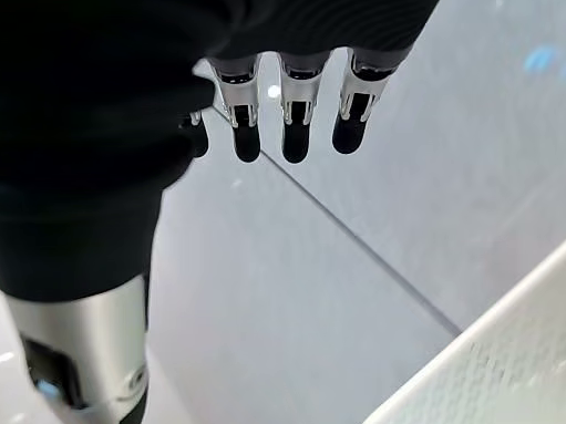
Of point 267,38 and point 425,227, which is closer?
point 267,38

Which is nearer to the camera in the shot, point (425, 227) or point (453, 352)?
point (453, 352)

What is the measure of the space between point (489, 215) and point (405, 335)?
0.251 m

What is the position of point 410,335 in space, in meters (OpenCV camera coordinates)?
(0.227, 0.222, 0.623)

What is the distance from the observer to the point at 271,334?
30.29 inches

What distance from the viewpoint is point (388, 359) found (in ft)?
2.115

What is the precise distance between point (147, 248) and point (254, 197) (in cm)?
68.5

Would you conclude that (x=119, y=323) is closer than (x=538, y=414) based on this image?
Yes

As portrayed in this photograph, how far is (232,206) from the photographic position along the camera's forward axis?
2.588 feet

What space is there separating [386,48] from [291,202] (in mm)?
603

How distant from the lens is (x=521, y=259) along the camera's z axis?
0.511 meters

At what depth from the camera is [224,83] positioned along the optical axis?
0.142 meters

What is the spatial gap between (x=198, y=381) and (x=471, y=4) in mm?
989

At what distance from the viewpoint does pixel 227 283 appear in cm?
82.4

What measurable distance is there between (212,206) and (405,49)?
2.441 ft

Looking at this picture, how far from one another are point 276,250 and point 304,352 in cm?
22.7

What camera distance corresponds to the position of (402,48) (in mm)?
102

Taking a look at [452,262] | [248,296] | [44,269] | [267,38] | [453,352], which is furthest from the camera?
[248,296]

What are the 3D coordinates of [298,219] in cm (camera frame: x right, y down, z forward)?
(3.1, 1.6, 69.9)

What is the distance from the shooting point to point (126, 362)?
0.231 ft

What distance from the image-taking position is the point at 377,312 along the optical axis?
64.6cm

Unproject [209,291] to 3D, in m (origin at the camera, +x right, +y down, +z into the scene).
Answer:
(-0.184, 0.201, 0.859)

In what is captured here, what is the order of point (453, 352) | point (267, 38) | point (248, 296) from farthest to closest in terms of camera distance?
1. point (248, 296)
2. point (453, 352)
3. point (267, 38)
